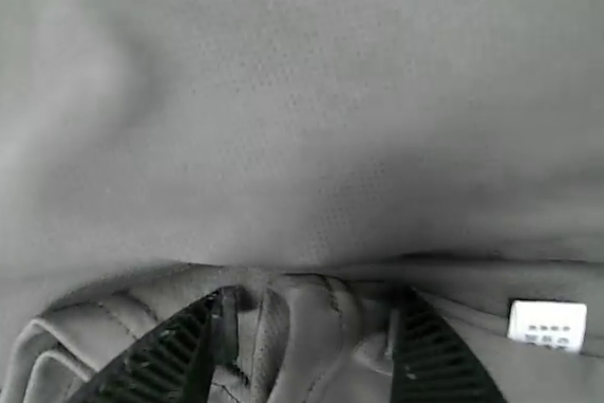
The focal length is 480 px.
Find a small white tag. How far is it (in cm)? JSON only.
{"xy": [548, 326], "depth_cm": 14.9}
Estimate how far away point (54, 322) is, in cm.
16.7
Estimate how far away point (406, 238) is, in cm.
14.7
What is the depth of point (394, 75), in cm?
11.8
